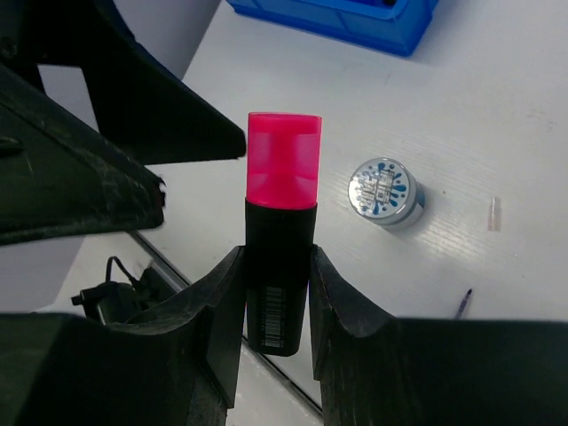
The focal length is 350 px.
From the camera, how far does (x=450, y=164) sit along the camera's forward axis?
14.80 inches

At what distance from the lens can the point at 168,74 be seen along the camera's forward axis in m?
0.16

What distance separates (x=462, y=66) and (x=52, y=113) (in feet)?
1.38

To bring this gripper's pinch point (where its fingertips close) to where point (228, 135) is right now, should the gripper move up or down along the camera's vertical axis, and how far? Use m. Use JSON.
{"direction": "up", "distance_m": 0.055}

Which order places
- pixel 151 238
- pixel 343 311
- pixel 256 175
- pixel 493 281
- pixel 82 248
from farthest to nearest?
pixel 82 248
pixel 151 238
pixel 493 281
pixel 256 175
pixel 343 311

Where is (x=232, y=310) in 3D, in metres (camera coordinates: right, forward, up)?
(-0.018, 0.103, -0.029)

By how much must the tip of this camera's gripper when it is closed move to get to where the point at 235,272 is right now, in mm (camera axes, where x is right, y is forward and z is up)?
(-12, -37, -1)

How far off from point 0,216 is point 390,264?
358 millimetres

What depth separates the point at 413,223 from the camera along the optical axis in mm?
380

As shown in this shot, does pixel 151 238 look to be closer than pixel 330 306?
No

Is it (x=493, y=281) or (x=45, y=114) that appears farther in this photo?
(x=493, y=281)

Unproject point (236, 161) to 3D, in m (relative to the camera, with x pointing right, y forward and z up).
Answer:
(-0.084, 0.531, 0.074)

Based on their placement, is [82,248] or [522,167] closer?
[522,167]

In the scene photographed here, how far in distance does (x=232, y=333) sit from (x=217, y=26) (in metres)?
0.63

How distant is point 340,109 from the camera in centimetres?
45.6

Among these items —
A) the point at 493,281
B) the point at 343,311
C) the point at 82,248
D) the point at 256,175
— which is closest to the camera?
the point at 343,311

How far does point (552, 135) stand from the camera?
33.4 cm

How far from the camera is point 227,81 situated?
22.56 inches

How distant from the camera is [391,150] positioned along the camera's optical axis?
1.351 feet

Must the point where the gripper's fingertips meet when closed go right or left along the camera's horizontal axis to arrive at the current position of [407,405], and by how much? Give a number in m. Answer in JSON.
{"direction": "right", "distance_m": 0.016}

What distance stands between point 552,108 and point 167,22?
0.59 m

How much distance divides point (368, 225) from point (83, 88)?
1.636ft

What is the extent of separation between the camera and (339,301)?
0.09 metres

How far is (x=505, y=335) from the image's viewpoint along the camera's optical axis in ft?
0.11

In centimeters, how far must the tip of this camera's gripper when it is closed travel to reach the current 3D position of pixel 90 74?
12.4

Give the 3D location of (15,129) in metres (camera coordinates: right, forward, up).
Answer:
(-0.066, 0.082, 0.019)

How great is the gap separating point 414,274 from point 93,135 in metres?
0.35
